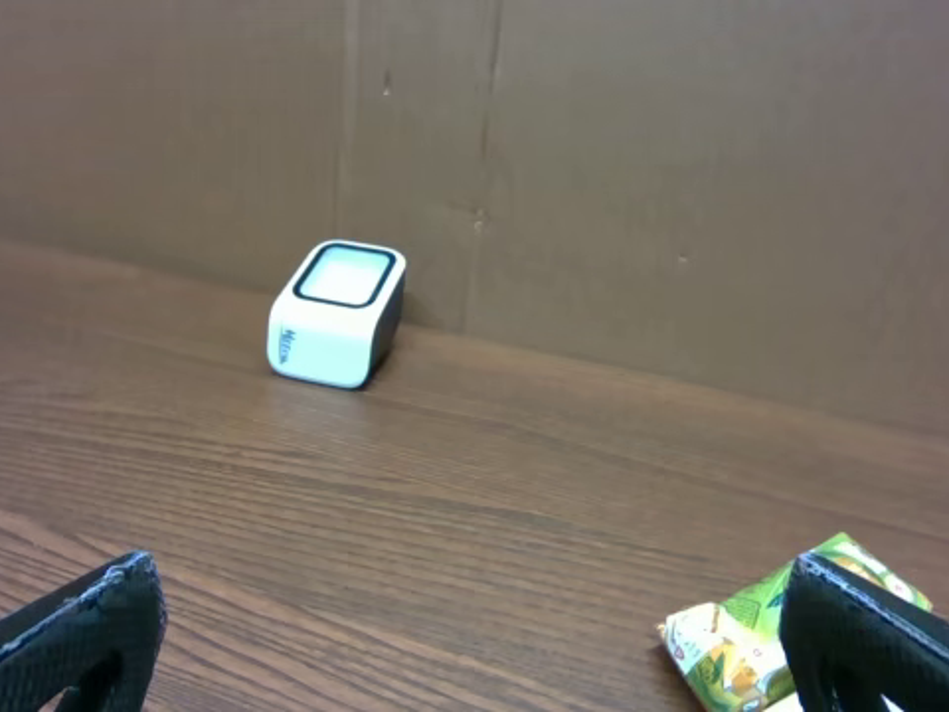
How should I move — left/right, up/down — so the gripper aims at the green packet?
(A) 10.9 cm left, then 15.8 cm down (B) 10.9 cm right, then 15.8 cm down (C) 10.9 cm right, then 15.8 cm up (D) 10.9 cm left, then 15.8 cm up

(B)

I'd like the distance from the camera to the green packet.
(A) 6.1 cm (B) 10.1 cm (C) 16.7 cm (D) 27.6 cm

(D)

